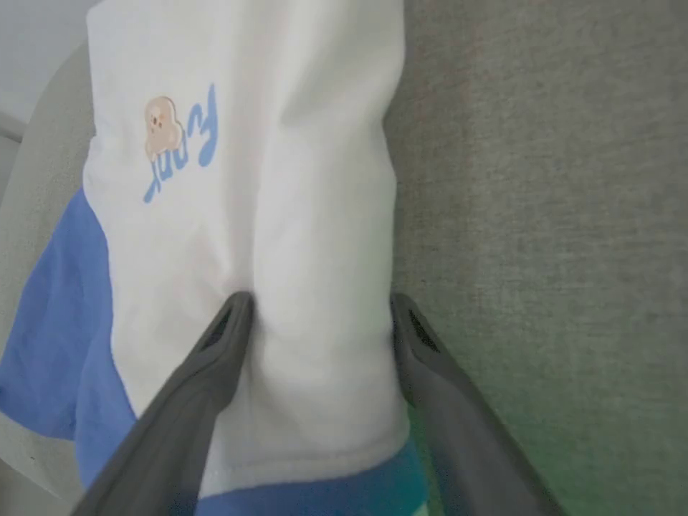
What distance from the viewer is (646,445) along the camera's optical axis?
0.085 m

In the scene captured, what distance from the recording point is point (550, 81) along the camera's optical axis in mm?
110

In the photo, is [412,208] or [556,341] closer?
[556,341]

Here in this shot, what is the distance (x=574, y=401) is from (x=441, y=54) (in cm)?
12.1

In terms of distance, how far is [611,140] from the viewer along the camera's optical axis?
100 millimetres

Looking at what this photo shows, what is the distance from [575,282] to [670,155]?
40 millimetres

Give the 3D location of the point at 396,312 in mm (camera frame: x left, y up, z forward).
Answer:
(-14, -15, 95)

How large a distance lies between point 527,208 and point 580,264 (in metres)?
0.021

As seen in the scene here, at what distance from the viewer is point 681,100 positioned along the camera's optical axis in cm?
9.3

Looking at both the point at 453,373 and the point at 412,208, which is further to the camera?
the point at 412,208

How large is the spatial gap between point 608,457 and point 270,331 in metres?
0.090

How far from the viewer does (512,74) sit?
116 mm

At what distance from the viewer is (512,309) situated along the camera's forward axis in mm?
103

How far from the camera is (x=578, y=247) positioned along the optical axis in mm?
98

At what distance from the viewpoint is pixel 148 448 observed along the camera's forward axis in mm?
59

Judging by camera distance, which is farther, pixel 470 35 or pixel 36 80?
pixel 36 80

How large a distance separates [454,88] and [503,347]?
0.088 m

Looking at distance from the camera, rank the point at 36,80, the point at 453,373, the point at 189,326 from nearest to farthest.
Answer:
the point at 453,373 → the point at 189,326 → the point at 36,80

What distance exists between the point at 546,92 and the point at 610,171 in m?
0.031

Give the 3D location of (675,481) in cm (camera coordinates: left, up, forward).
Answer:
(-7.6, -5.2, 8.2)

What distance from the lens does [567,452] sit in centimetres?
9.2

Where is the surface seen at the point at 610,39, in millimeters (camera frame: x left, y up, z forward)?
(-78, 64, 105)

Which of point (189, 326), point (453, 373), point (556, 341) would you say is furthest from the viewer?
point (189, 326)
